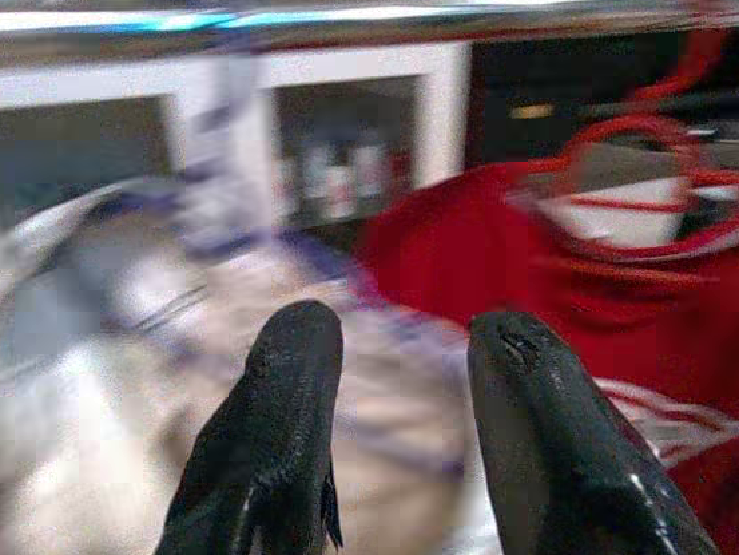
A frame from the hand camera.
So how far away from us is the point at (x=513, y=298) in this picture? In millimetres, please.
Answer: Approximately 413 millimetres.
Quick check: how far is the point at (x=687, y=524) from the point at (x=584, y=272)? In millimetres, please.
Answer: It comes to 357 millimetres.
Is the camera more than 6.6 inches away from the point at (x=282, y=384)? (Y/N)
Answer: N
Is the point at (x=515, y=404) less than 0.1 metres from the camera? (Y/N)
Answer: Y
